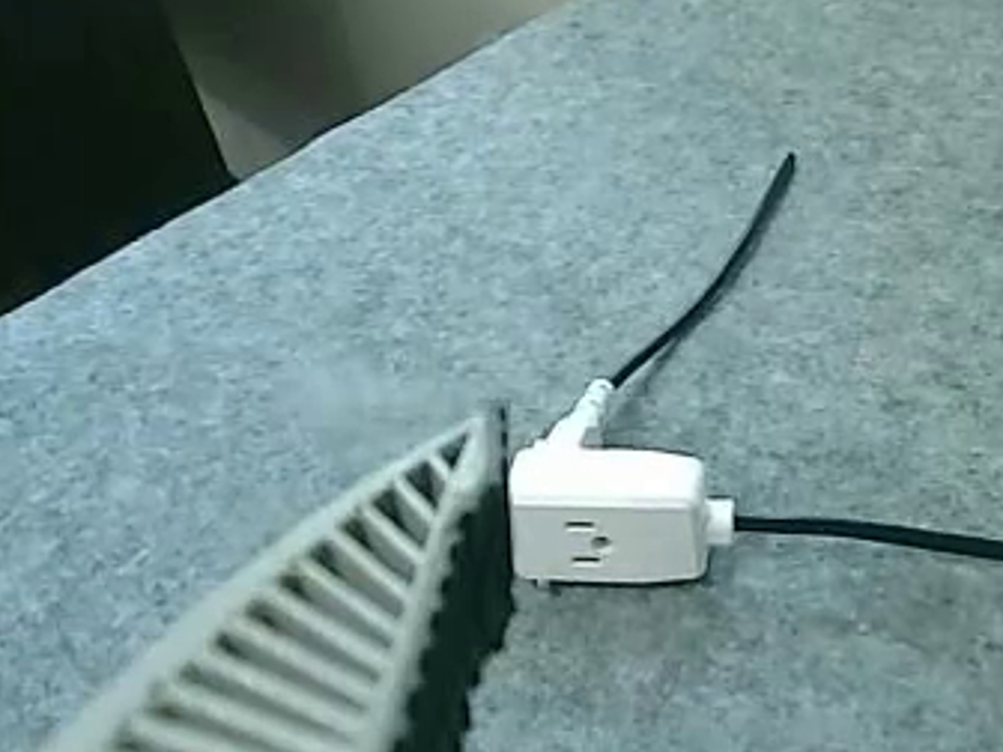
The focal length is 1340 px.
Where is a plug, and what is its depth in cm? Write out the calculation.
Pixel: (601, 517)
Edges: (616, 582), (624, 450)
Size in the image = sqrt((624 - 616)^2 + (582 - 450)^2) = 132 px
Actual size ≈ 3.1 cm
Distance = focal length * actual size / size in the image = 1340 * 3.1 / 132 = 31.5 cm
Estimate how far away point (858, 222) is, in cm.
43.8
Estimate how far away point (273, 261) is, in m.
0.474
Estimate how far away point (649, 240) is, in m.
0.448
